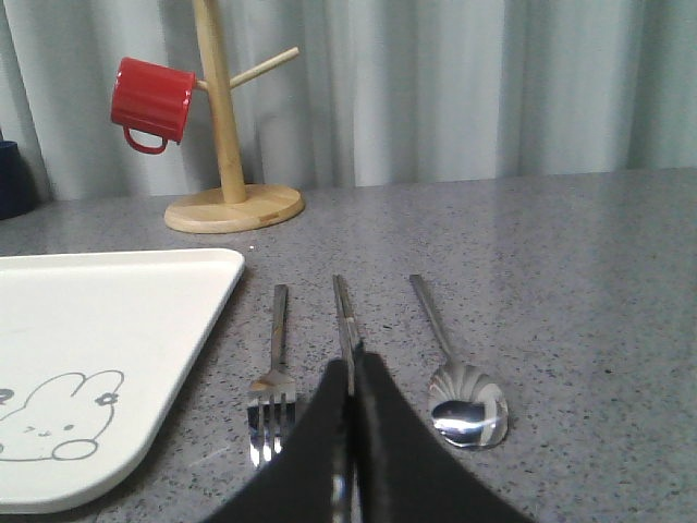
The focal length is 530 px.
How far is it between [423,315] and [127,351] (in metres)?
0.19

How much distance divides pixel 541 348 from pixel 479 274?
10.4cm

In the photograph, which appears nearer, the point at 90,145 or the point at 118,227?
the point at 118,227

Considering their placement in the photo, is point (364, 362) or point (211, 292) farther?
point (211, 292)

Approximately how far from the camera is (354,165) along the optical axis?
2.161 feet

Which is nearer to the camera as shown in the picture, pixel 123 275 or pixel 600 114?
pixel 123 275

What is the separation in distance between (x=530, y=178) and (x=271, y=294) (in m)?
0.40

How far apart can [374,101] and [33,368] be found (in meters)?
0.44

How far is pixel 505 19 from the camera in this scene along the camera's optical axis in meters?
0.59

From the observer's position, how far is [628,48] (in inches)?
23.54

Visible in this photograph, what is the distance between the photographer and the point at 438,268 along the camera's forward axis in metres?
0.42

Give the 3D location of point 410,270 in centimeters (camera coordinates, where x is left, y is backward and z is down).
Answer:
(-5.1, -41.9, 1.7)

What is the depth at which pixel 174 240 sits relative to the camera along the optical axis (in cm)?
51.3

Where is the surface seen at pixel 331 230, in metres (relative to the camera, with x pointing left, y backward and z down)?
(0.013, -0.515, -0.018)

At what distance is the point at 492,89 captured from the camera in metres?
0.62

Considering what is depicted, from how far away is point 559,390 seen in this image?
273 millimetres

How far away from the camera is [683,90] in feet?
2.03
